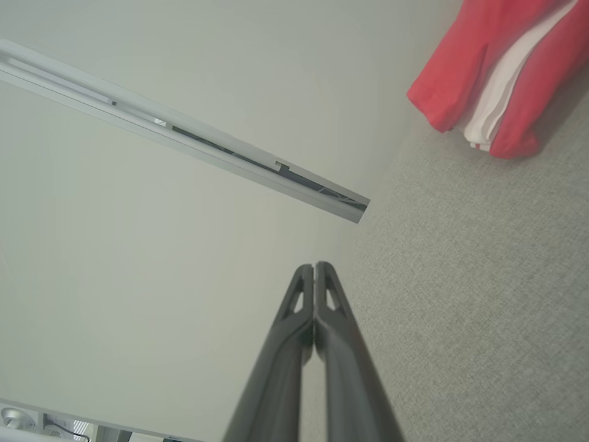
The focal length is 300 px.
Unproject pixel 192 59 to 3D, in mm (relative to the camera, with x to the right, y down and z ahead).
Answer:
(-208, -329, 655)

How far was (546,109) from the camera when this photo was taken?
0.197 metres

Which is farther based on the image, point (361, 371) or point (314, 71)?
point (314, 71)

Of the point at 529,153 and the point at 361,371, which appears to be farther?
the point at 529,153

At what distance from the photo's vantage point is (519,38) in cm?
20.8

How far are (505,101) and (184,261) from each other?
0.746 m

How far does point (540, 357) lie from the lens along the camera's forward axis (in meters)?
0.140

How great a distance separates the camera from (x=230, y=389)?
923 mm

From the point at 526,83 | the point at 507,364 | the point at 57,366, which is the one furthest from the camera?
the point at 57,366

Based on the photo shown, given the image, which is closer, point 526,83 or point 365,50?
point 526,83

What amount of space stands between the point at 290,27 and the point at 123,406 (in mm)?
1147

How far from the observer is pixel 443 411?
0.175 m

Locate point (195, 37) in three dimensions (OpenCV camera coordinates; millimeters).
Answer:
(-197, -366, 642)

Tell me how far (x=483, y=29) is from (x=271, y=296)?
2.365 feet

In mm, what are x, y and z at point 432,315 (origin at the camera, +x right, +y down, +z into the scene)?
(102, 70, 215)

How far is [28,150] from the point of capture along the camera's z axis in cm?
69.9

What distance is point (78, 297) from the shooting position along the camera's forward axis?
0.816m

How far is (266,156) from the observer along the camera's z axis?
2.369 feet

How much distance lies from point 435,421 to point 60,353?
106.3 cm

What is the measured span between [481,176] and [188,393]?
1021mm

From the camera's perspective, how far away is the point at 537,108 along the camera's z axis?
19.6 centimetres

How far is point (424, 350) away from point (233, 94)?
0.634m

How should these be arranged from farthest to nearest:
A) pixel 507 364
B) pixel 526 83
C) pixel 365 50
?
1. pixel 365 50
2. pixel 526 83
3. pixel 507 364
